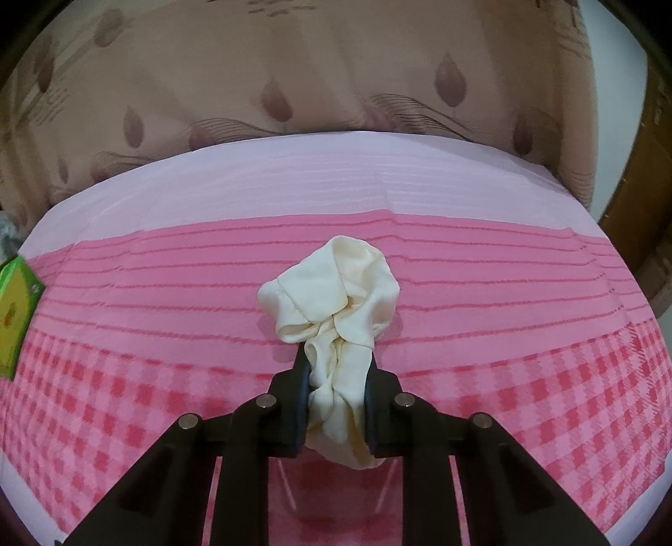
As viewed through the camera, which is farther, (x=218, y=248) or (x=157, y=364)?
(x=218, y=248)

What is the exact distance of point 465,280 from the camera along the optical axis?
15.1 cm

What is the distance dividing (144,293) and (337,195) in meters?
0.172

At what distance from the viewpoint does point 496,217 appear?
19.8 cm

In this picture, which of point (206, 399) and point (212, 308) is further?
point (212, 308)

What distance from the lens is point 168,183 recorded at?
10.20 inches

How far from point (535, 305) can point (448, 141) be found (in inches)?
11.30

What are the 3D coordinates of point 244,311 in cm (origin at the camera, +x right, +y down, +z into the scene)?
(-5.2, 1.6, 14.0)

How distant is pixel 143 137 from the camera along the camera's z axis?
29.7 centimetres

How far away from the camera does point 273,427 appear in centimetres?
6.8

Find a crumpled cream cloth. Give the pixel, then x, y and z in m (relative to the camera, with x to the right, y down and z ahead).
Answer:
(336, 294), at (0.000, 0.005, 0.109)

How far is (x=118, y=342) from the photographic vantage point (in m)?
0.123

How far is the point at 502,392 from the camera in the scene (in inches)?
4.07

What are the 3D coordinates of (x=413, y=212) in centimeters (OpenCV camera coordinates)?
(6.2, -5.6, 19.8)

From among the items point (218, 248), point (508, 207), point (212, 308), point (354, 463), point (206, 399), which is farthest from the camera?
point (508, 207)

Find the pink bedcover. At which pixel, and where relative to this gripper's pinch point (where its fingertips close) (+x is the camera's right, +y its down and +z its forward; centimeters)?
(504, 319), offset (10.0, -1.4, 0.2)

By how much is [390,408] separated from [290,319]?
0.179ft

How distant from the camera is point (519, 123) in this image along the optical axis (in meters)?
0.285

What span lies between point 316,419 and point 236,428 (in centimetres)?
3.4
